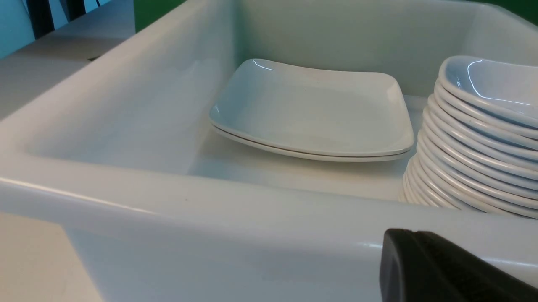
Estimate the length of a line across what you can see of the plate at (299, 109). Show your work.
Real span ~ 24.6 cm
Edges: (218, 99), (410, 121)
Apparent span = sqrt((410 - 218)**2 + (121 - 99)**2) = 193 px
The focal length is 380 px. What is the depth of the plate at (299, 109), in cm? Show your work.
Depth = focal length * real span / apparent span = 380 * 24.6 / 193 = 48.4 cm
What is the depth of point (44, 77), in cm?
61.3
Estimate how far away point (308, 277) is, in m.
0.145
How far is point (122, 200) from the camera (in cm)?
15.4
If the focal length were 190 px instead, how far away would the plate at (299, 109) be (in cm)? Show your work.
Depth = focal length * real span / apparent span = 190 * 24.6 / 193 = 24.2 cm
